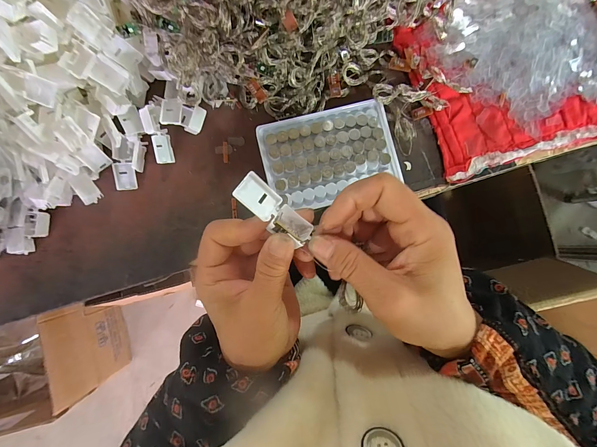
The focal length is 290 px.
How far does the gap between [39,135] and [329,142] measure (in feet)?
0.832

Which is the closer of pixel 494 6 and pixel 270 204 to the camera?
pixel 270 204

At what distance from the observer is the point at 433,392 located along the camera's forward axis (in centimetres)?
18.3

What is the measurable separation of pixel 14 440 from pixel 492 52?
1.578 m

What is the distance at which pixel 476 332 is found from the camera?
0.181 metres

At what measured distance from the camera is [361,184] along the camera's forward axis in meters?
0.169

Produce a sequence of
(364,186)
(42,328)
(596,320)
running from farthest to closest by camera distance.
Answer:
1. (42,328)
2. (596,320)
3. (364,186)

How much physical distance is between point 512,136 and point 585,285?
482 millimetres

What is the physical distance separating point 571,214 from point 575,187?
9.7cm

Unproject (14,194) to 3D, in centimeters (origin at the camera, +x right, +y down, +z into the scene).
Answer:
(-26.0, -2.6, 26.6)

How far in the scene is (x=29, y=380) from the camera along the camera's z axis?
2.799 ft

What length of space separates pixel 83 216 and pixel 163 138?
0.115m

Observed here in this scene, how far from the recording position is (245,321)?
19.5cm

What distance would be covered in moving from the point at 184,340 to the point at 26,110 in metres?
0.227

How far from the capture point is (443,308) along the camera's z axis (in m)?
0.165

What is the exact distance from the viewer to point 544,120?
0.987 ft

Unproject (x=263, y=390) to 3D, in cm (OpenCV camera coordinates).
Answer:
(-2.5, 12.0, 20.8)

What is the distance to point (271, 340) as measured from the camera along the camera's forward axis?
194mm

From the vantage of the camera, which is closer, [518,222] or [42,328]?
[42,328]

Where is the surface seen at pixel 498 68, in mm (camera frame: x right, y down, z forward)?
(207, -161, 301)

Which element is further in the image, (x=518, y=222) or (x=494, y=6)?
(x=518, y=222)

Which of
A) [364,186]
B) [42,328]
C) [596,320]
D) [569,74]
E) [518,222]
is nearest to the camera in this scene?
[364,186]

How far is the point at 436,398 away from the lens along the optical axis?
0.180 metres
